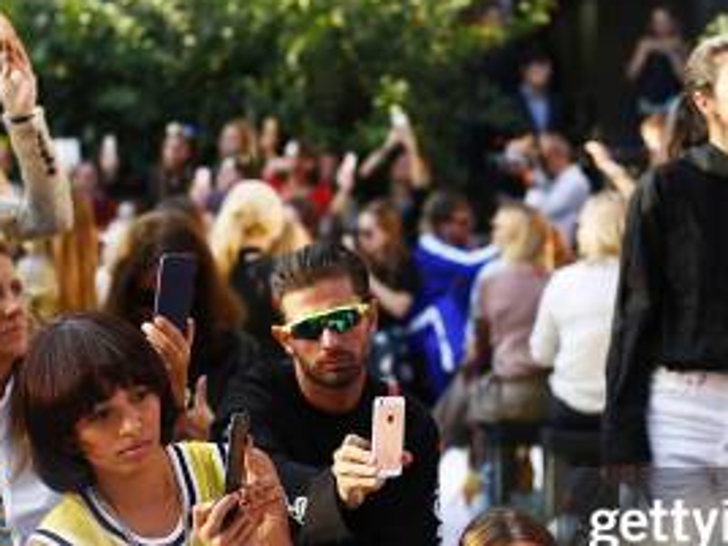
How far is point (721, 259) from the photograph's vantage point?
6.08 m

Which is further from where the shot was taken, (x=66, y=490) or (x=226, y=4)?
(x=226, y=4)

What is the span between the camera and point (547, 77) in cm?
2173

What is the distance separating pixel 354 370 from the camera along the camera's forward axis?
5.33 m

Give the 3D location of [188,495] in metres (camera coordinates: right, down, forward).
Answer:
(-0.28, 0.36, 4.62)

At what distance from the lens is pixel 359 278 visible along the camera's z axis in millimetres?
5550

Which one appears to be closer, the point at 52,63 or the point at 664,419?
the point at 664,419

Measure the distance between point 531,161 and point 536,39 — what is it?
732cm

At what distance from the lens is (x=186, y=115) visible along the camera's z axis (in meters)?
19.5

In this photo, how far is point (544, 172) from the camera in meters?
18.2

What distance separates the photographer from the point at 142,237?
6.81m

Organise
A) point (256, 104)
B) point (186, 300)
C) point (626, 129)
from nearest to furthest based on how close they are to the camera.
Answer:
point (186, 300), point (256, 104), point (626, 129)

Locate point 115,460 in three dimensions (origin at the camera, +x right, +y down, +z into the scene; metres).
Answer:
(-0.39, 0.29, 4.53)

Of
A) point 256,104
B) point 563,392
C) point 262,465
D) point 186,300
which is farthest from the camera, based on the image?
point 256,104

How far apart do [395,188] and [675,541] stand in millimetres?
13247

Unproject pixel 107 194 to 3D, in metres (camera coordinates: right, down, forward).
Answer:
(-1.60, -0.49, 18.10)

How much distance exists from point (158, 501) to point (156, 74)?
1483 cm

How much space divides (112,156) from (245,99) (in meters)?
1.95

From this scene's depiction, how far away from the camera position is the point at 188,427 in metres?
5.67

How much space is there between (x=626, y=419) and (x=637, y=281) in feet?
0.97

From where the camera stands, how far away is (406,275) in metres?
13.8

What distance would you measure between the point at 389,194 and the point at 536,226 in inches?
214

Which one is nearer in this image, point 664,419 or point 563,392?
point 664,419
